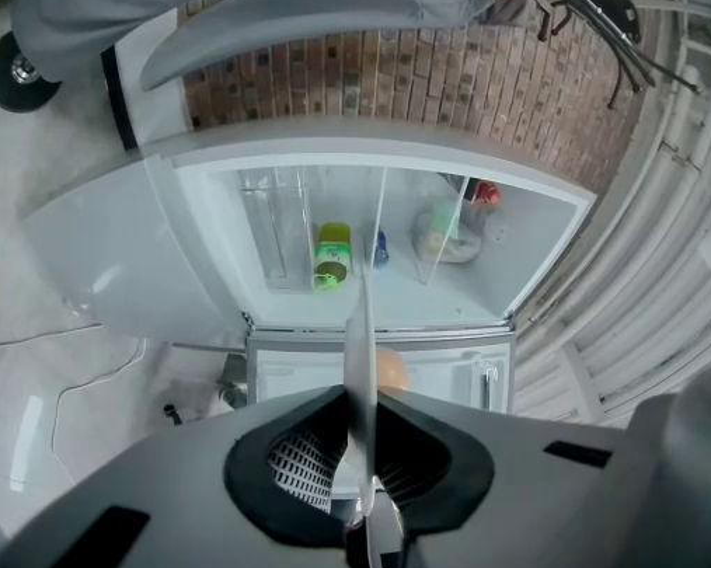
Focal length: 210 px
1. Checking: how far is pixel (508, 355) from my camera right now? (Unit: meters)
Looks like 0.539 m.
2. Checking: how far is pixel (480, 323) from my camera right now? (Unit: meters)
Looks like 0.586 m.
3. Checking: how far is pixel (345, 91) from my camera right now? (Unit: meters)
Looks like 0.566 m.
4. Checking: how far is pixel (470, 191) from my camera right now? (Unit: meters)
Looks like 0.432 m.
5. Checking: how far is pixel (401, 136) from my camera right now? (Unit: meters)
Looks like 0.285 m.
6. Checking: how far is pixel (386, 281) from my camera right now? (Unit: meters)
Looks like 0.684 m.
